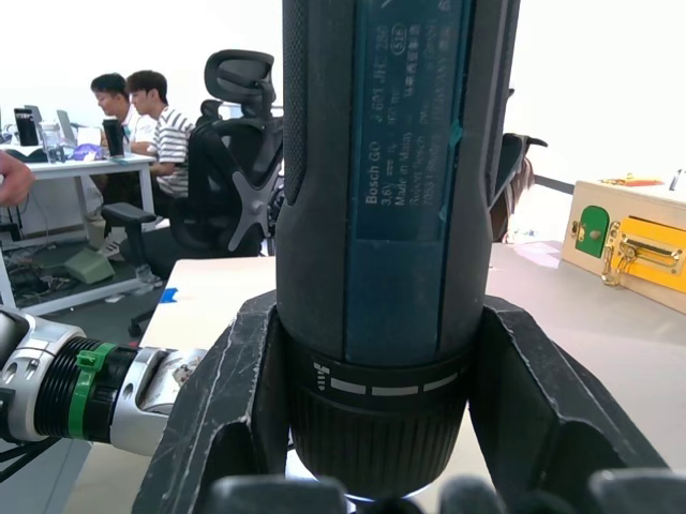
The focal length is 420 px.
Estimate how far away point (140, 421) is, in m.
0.230
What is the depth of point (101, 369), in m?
0.244
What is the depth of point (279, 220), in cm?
7.0
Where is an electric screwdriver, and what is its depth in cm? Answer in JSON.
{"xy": [391, 131], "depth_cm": 5.8}
